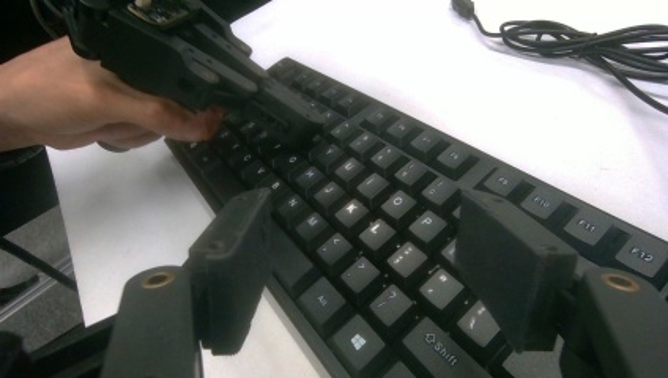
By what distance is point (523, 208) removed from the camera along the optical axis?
0.494ft

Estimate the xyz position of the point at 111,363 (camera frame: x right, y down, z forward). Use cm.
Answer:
(-3.1, 2.4, 4.7)

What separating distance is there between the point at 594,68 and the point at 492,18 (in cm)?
10.7

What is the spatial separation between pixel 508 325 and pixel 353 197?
117mm

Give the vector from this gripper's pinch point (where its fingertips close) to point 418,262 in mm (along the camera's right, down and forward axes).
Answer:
(28, 25, 36)

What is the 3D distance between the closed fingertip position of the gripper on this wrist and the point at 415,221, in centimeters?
5.7

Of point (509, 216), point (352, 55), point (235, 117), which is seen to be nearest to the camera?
point (509, 216)

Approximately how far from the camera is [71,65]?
7.35 inches

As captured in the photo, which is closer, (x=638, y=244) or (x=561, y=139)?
(x=638, y=244)

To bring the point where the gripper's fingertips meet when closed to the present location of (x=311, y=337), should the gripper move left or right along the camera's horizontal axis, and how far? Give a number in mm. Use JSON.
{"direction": "left", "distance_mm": 18}

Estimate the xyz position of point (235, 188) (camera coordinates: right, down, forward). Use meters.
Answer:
(-0.061, 0.000, 0.212)

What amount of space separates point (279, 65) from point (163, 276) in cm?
25.9

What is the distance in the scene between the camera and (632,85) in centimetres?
20.1

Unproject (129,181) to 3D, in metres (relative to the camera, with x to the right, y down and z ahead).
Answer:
(-0.163, -0.006, 0.273)

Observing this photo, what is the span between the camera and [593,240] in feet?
0.438

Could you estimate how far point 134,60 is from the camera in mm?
169

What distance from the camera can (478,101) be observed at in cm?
23.7

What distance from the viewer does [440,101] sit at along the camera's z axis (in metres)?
0.246

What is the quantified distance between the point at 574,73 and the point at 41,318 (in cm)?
138.1

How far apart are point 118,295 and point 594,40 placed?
0.341 meters

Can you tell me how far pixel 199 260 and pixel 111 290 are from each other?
183 millimetres

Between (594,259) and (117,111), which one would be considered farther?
(117,111)

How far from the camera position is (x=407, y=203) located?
0.168 m

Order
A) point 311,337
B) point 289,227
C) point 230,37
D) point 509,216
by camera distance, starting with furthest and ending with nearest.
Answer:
point 230,37, point 289,227, point 311,337, point 509,216

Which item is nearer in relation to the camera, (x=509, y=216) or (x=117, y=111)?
(x=509, y=216)

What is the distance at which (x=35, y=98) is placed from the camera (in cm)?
18.8

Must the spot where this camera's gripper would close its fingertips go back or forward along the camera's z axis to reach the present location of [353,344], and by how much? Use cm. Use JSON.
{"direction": "forward", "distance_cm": 2.2}
